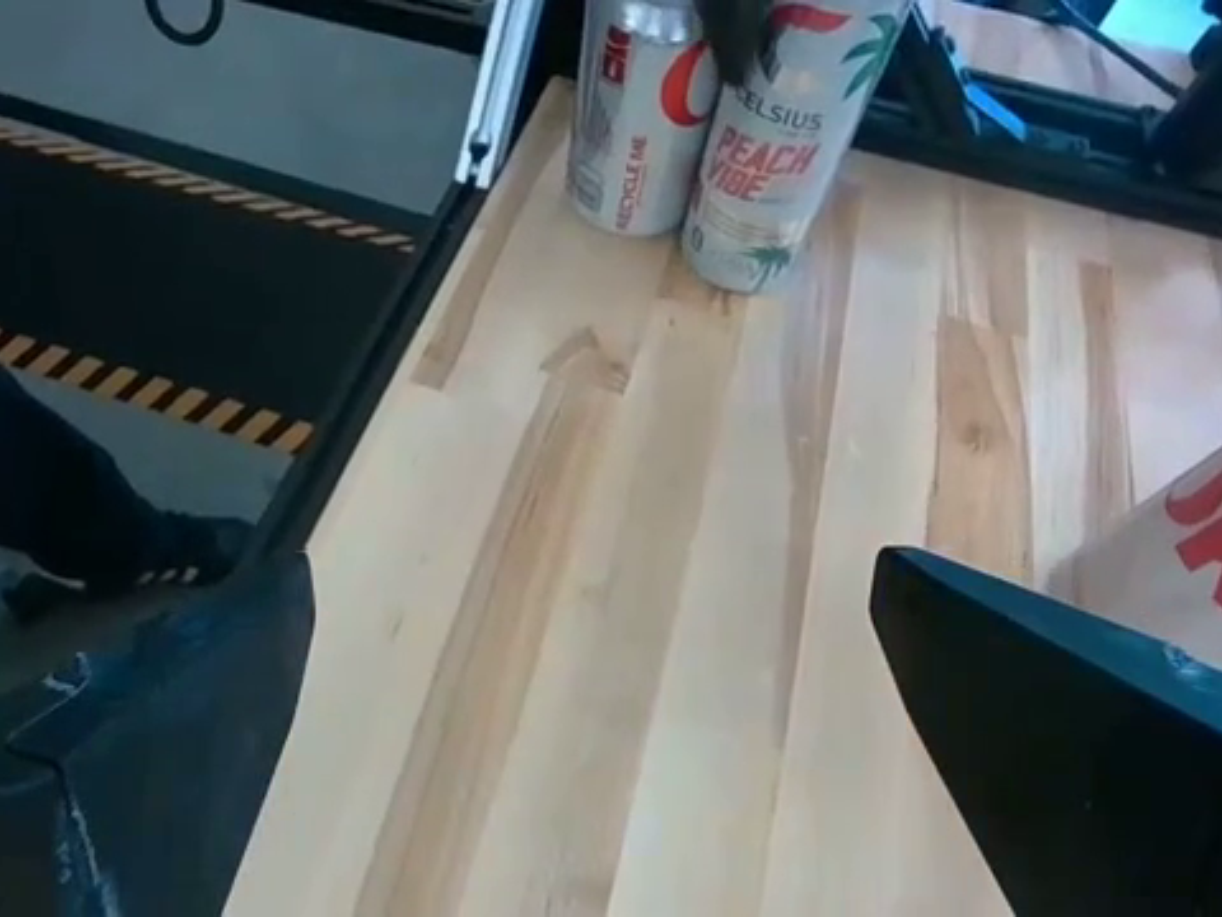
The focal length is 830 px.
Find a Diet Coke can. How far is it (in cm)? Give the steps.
Position in the image: (645, 100)
Edge pixels: (577, 108), (706, 123)
Apparent size = √((706 − 577)² + (123 − 108)²) = 130 px
Physical size ≈ 5.9 cm
Distance from the camera = focal length × physical size ÷ apparent size = 830 × 5.9 ÷ 130 = 37.7 cm
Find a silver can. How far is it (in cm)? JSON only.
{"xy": [1220, 571], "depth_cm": 24.3}
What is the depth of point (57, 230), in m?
1.57
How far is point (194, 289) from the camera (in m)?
1.51
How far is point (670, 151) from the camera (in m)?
0.37
